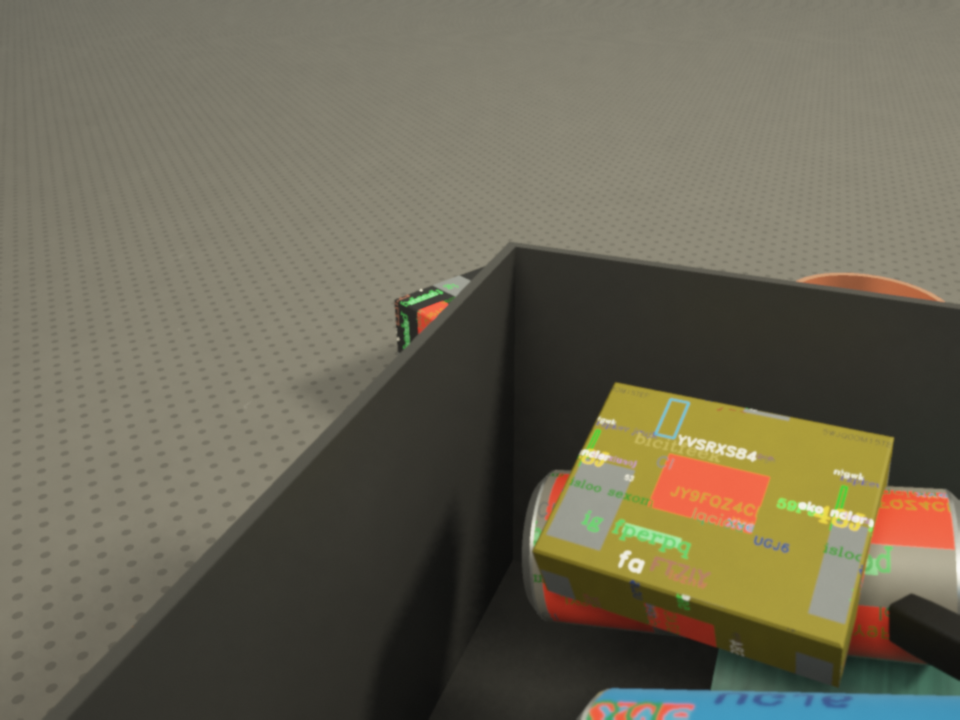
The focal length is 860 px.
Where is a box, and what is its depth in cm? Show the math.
Position in the image: (721, 526)
Opposite edges: (562, 490), (866, 562)
Apparent span = sqrt((866 - 562)**2 + (562 - 490)**2) = 312 px
Actual span ~ 9.0 cm
Depth = focal length * actual span / apparent span = 860 * 9.0 / 312 = 24.8 cm
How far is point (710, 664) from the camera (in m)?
0.373
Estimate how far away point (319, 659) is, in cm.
24.8
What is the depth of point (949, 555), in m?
0.244
